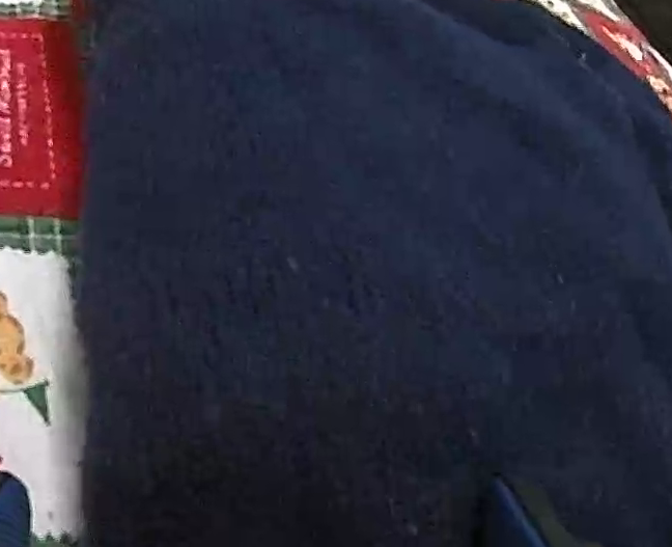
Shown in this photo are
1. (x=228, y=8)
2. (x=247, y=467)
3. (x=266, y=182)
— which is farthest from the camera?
(x=228, y=8)

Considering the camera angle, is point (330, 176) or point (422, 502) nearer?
point (422, 502)

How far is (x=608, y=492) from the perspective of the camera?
0.378 feet

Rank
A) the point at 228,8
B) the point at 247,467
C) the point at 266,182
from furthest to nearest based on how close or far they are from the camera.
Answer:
the point at 228,8, the point at 266,182, the point at 247,467

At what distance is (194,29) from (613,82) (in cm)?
14.6

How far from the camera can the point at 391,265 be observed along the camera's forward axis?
0.114 metres

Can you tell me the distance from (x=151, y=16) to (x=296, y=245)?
72mm

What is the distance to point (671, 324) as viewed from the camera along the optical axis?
14.2 centimetres

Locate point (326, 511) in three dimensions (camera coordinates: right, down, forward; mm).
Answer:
(-1, 38, 96)

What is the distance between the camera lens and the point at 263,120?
0.123 metres

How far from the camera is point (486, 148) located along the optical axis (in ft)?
0.466

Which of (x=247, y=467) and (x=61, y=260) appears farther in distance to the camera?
(x=61, y=260)

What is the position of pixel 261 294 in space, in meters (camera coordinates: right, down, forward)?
(-0.012, 0.003, 0.106)

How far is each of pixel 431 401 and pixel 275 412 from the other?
0.088ft

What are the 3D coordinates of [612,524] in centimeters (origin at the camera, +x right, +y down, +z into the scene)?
(5.7, 4.9, 11.3)

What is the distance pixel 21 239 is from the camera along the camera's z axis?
0.154 metres

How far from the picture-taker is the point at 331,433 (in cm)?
9.9

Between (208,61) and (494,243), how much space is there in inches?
2.79

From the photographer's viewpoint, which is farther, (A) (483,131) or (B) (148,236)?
(A) (483,131)

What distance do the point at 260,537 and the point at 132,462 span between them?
25mm

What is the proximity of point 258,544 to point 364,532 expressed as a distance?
1.7 centimetres

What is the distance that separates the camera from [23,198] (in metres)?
0.161

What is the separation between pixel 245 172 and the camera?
117 millimetres
